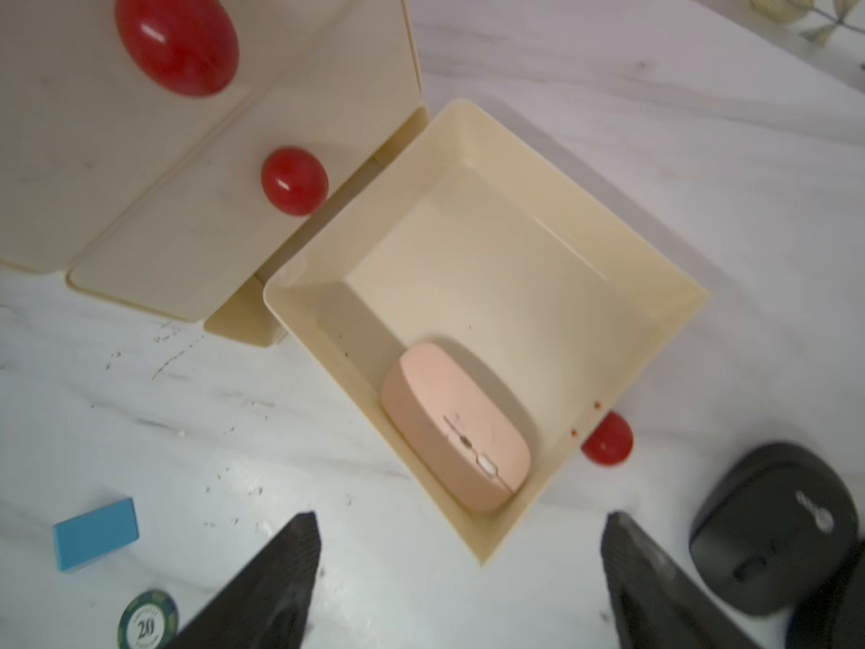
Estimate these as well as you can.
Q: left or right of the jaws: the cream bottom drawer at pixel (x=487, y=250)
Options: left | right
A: right
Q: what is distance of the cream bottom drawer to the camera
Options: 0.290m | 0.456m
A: 0.290m
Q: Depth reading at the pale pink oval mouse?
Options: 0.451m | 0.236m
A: 0.236m
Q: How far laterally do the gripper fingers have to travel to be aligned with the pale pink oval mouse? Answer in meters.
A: Left 0.004m
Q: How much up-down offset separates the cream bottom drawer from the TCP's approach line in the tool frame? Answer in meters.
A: Up 0.005m
